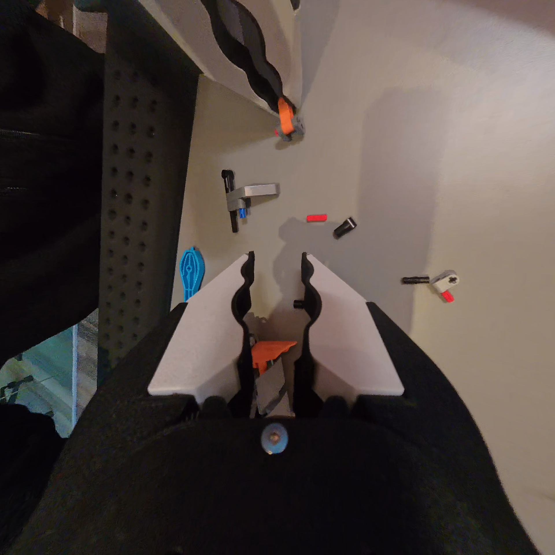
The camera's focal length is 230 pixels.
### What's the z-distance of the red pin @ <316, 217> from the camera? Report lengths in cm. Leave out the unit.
18.4

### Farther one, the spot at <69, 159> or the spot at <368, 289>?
spot at <69, 159>

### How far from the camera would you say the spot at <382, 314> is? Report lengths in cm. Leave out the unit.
8.8

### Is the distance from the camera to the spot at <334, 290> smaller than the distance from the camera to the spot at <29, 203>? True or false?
True.

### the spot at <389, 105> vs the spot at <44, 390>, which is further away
spot at <44, 390>

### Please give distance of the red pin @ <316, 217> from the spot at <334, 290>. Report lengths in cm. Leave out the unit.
10.0

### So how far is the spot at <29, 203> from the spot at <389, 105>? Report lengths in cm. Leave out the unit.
31.2

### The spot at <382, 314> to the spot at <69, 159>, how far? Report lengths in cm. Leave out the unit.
31.0

